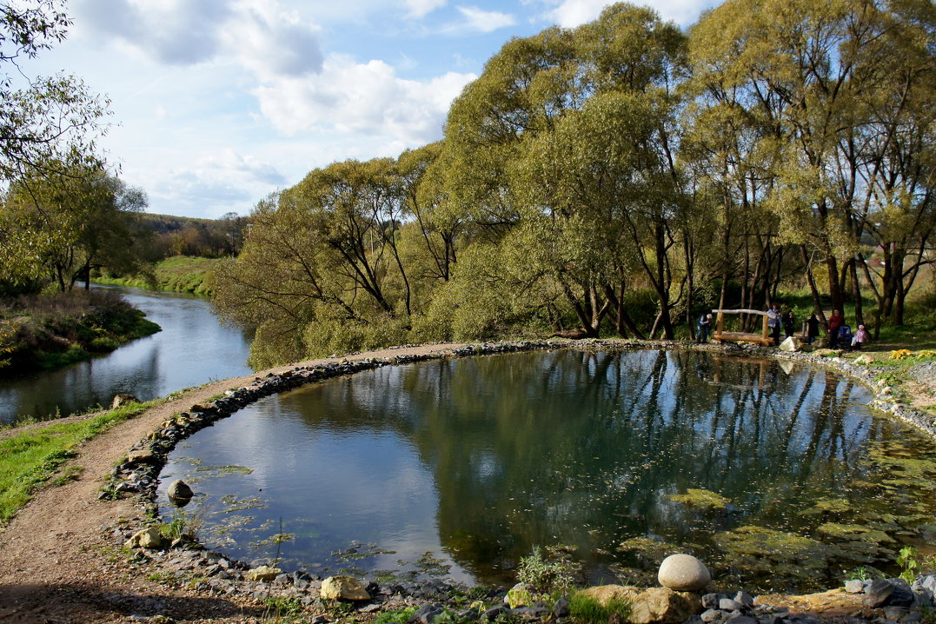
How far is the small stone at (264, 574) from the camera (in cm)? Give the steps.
Edges: (246, 573), (282, 573)
Actual span ~ 38.9 cm
Span in pixels = 282 - 246 = 36 px
Focal length ~ 620 px
Distance = focal length * actual span / span in pixels = 620 * 38.9 / 36 = 669.9 cm
